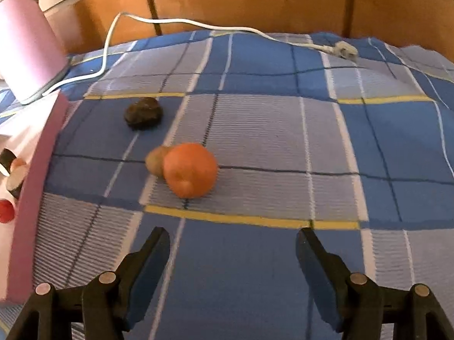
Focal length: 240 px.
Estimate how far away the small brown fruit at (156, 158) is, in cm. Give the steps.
Real size ≈ 2.5 cm
Edges: (152, 175), (160, 145)
Size in the image = √((160 − 152)² + (175 − 145)²) = 31 px
Depth = focal length × real size / size in the image = 240 × 2.5 / 31 = 19.4 cm
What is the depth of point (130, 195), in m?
0.186
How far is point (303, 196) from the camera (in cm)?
17.4
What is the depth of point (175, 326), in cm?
11.8
